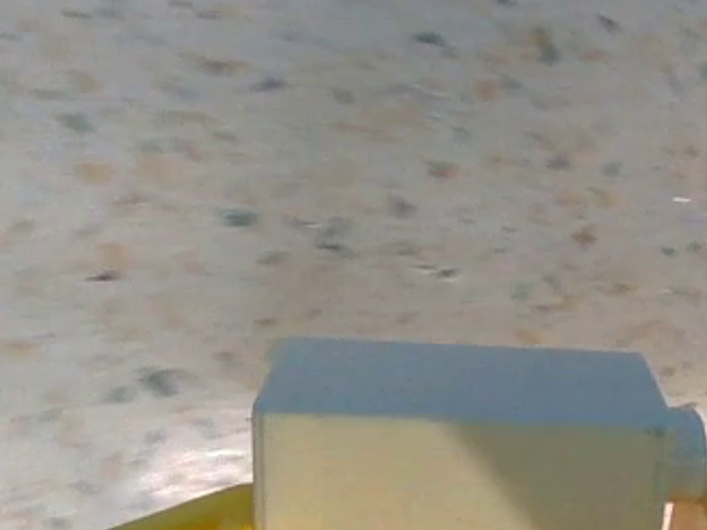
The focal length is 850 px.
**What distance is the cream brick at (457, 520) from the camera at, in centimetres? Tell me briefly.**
Roughly 8.0 cm from the viewpoint.

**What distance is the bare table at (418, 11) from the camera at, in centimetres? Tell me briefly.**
Roughly 10.2 cm from the viewpoint.

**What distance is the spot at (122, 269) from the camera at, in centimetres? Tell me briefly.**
Roughly 11.7 cm from the viewpoint.

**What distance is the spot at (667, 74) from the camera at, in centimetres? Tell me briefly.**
Roughly 10.0 cm from the viewpoint.

